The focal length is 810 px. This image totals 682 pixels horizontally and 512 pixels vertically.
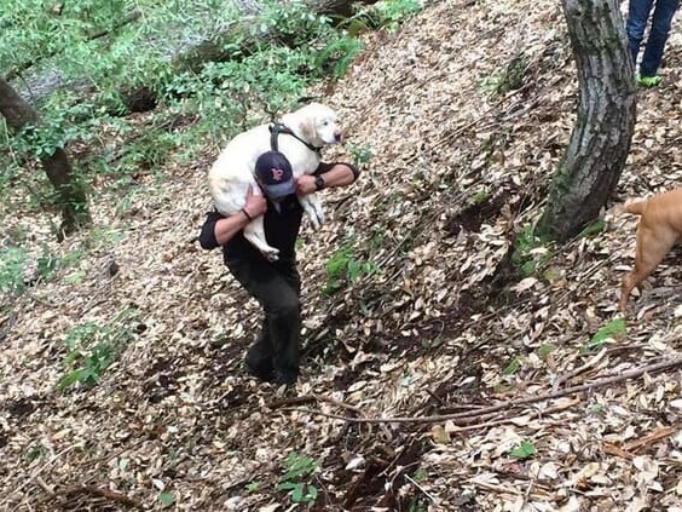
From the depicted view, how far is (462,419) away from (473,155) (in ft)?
9.44

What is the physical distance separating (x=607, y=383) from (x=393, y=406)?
1.33m

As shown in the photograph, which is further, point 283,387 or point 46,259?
point 46,259

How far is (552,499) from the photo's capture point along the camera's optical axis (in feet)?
11.1

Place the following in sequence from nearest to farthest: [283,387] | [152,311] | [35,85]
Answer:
[283,387]
[152,311]
[35,85]

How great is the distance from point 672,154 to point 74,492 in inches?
181

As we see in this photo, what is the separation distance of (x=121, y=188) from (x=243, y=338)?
16.3 ft

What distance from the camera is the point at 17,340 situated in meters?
8.53

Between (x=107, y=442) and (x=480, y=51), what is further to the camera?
(x=480, y=51)

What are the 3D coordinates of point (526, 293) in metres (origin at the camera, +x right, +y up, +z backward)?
(1.09, -0.22, -4.75)

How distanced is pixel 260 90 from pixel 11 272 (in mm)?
2979

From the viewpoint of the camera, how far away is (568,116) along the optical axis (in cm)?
585

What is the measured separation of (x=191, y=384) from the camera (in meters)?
6.28

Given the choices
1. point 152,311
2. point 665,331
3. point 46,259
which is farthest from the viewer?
point 46,259

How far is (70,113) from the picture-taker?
9.38 meters

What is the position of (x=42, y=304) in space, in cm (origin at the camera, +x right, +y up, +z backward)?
(-328, -53, -889)

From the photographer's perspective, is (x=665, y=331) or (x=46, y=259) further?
(x=46, y=259)

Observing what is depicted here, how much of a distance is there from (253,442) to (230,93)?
437cm

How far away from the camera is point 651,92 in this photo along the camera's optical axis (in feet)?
18.9

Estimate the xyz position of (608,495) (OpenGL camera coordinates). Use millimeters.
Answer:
(1096, -979, -3303)

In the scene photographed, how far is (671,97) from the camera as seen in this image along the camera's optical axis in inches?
220

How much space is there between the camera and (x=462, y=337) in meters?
4.85

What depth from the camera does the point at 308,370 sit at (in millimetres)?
5668
